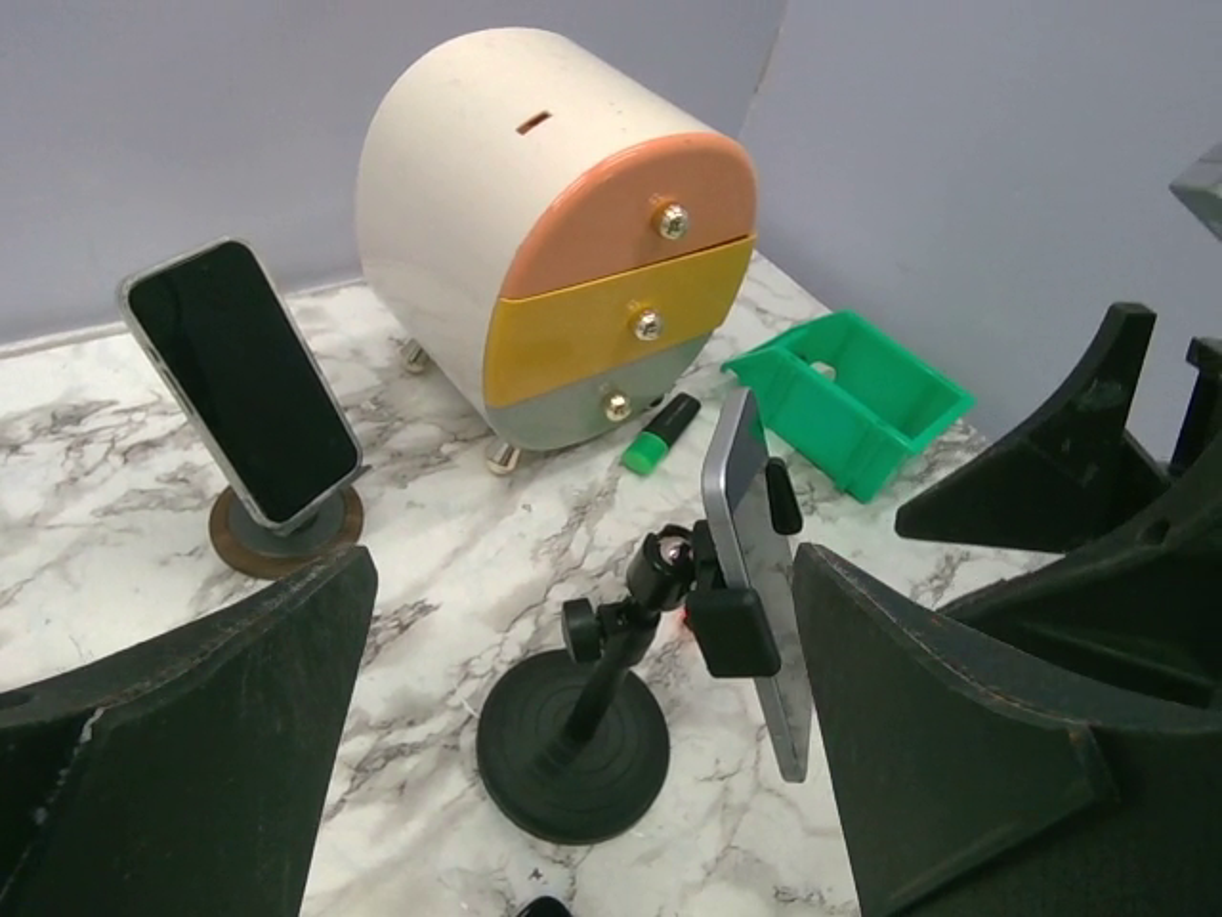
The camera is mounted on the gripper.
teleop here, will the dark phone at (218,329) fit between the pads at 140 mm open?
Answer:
Yes.
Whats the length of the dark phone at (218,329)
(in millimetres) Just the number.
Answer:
144
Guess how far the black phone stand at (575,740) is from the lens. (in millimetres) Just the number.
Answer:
420
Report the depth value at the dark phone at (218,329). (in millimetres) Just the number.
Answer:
383
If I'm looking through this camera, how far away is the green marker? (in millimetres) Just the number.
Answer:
586
